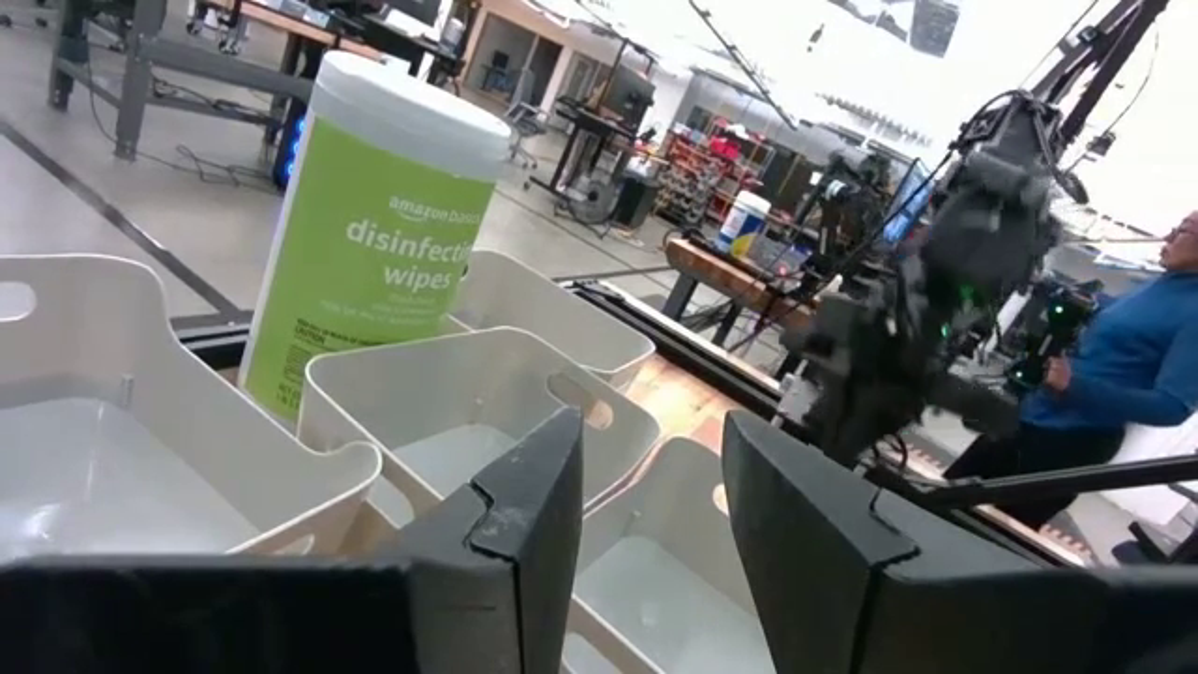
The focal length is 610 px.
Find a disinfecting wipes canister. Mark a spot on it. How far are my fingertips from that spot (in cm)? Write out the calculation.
Where the fingertips would meet: pixel (659, 448), depth ≈ 11.0 cm
Disinfecting wipes canister: pixel (401, 146), depth ≈ 29.6 cm
Forward = object depth - fingertip depth = 29.6 - 11.0 = 18.6 cm
Right of the fingertips ≈ -10.9 cm
Down from the fingertips ≈ -11.5 cm
Straight-line distance = sqrt(forward^2 + right^2 + down^2) = sqrt(18.6^2 + (-10.9)^2 + (-11.5)^2) = 24.4 cm
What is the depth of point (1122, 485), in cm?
63.7
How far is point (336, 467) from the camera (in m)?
0.261
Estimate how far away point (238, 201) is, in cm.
292.9
